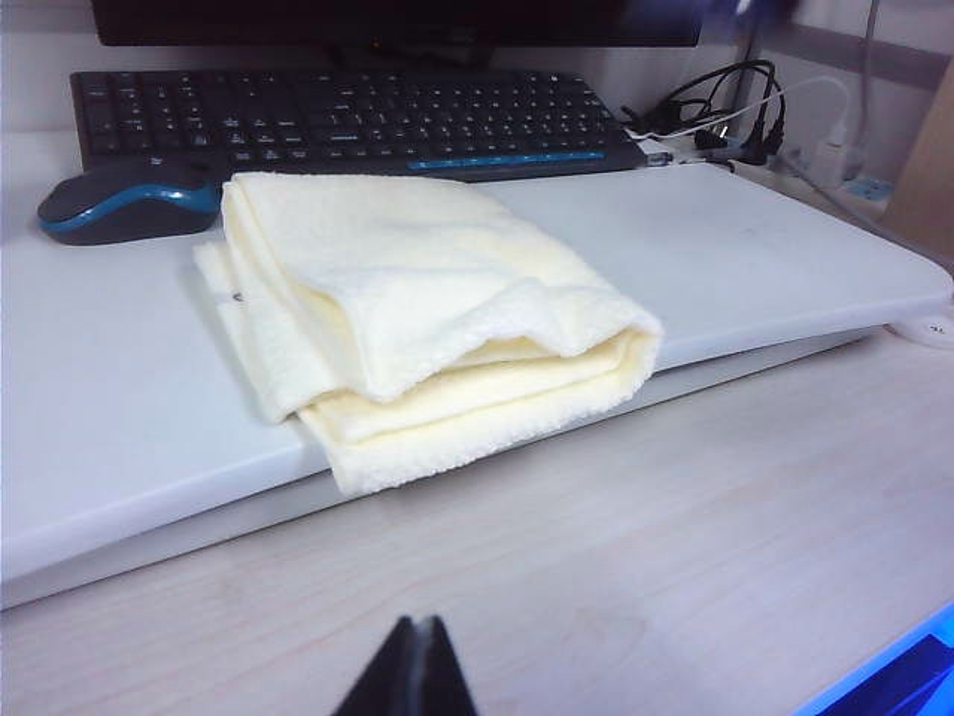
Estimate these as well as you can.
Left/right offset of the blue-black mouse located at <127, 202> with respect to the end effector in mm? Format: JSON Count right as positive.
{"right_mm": -193}

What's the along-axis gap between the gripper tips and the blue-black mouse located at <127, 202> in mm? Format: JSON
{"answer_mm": 303}

